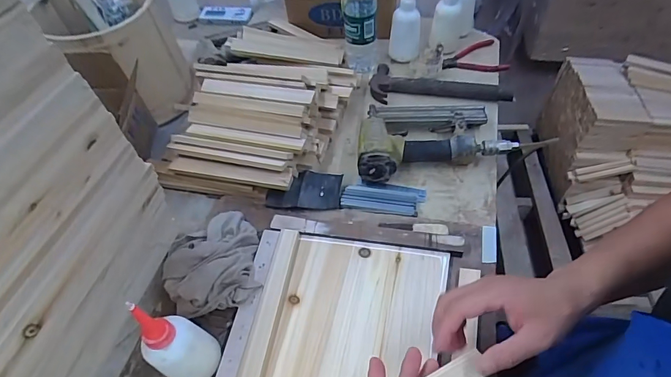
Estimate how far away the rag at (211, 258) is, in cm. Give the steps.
Edges: (222, 212), (222, 310)
Physical size ≈ 13.5 cm
Size in pixels = 310 − 212 = 98 px
Focal length ≈ 380 px
Depth = focal length × physical size ÷ size in pixels = 380 × 13.5 ÷ 98 = 52.3 cm
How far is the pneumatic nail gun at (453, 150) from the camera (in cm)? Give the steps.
Edges: (362, 121), (520, 149)
Physical size ≈ 27.3 cm
Size in pixels = √((520 − 362)² + (149 − 121)²) = 160 px
Depth = focal length × physical size ÷ size in pixels = 380 × 27.3 ÷ 160 = 64.8 cm
